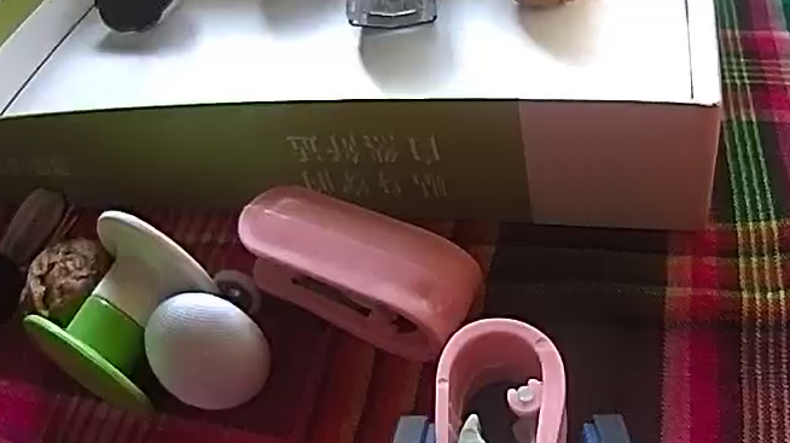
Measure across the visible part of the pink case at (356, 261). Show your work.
Physical size ≈ 2.3 cm
Opposite edges: (327, 321), (379, 214)
Size in the image = sqrt((379 - 327)^2 + (321 - 214)^2) = 119 px
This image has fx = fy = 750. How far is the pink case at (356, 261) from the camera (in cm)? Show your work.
Distance from the camera = focal length * physical size / size in the image = 750 * 2.3 / 119 = 14.5 cm
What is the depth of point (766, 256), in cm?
15.1
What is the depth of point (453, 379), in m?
0.126
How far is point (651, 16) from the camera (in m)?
0.209
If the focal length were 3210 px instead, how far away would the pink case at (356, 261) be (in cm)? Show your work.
Distance from the camera = focal length * physical size / size in the image = 3210 * 2.3 / 119 = 62.0 cm
